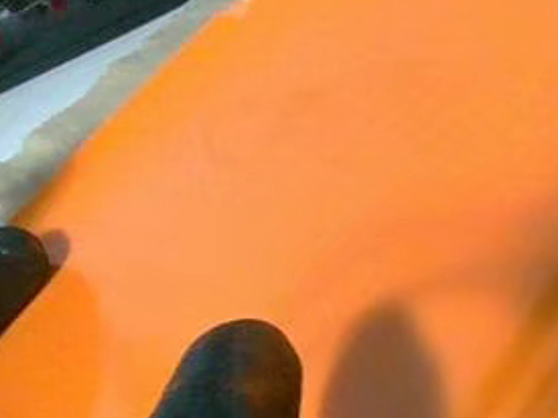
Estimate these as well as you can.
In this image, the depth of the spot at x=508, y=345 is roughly 11.0 cm.
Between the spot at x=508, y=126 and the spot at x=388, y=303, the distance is 4.1 cm.
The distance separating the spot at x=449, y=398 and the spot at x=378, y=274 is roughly 3.6 cm.
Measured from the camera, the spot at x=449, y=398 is 11.0 cm away.
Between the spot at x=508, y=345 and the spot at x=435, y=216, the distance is 3.7 cm.
